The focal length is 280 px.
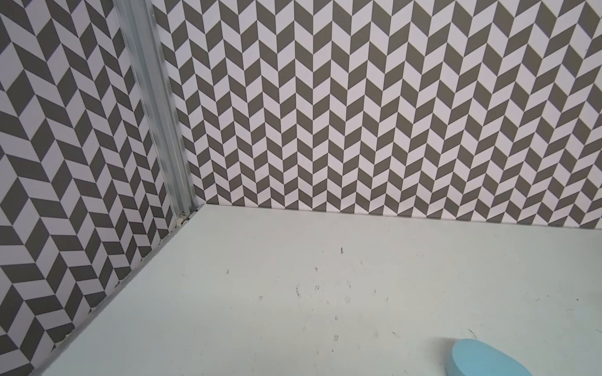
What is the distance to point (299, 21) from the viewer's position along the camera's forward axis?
415 mm

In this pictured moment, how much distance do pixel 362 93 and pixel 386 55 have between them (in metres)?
0.05

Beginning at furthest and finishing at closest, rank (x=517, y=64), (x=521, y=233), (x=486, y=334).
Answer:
(x=521, y=233) > (x=517, y=64) > (x=486, y=334)

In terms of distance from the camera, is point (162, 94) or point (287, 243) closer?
point (287, 243)

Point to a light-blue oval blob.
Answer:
(489,371)

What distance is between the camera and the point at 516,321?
27.1 cm

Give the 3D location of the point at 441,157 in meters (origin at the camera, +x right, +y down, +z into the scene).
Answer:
(0.227, -0.044, 0.451)

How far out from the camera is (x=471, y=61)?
15.78 inches

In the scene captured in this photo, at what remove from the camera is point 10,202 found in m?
0.27

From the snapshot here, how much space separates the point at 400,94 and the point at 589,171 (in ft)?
1.03

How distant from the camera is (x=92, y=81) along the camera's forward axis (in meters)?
0.37

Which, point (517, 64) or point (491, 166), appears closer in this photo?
point (517, 64)

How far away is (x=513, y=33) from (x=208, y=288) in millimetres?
493

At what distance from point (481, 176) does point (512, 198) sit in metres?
0.07

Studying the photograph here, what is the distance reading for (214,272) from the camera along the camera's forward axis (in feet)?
1.13

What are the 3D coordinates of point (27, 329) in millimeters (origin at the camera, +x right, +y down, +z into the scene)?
(-275, 134, 268)

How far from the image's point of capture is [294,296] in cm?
30.5

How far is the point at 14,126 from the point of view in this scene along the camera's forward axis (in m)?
0.28
